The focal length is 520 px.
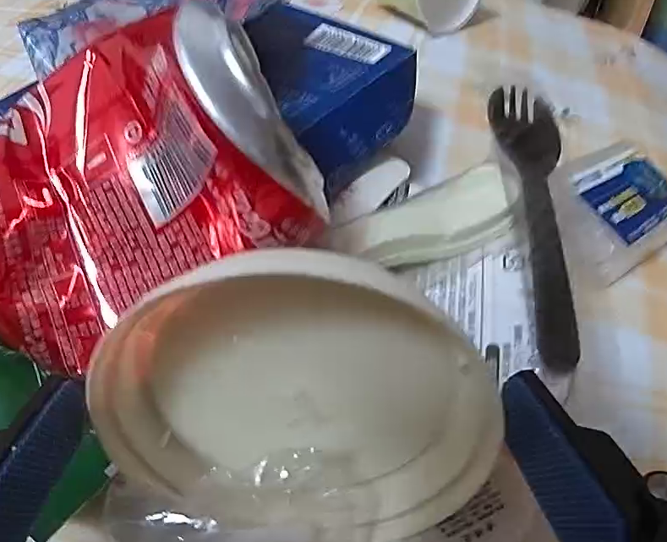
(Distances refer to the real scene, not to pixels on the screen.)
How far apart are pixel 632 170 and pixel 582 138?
65 millimetres

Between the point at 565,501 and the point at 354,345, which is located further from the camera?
the point at 354,345

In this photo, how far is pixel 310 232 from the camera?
0.110 meters

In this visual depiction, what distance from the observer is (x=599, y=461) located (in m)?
0.078

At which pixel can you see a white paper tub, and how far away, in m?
(310,395), 0.118 m

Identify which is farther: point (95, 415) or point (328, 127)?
point (328, 127)

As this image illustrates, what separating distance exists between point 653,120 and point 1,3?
0.505 metres

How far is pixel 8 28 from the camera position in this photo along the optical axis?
288 mm

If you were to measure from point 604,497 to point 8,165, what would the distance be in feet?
0.515

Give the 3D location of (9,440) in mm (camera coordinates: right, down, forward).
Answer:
(-57, 32, 76)

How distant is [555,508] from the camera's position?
84 millimetres

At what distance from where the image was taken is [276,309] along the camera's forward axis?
110 mm

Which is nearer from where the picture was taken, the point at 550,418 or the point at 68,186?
the point at 550,418

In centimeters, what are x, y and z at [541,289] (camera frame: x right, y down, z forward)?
(5.8, 0.6, 13.6)

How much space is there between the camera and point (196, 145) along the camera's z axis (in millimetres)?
105

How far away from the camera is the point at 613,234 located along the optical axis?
7.38 inches

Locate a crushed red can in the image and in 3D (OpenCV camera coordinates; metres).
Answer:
(132, 199), at (-0.047, -0.016, 0.114)

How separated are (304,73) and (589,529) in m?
0.182

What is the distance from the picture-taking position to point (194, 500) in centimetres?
11.8

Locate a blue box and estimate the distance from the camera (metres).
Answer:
(342,73), 0.200 metres
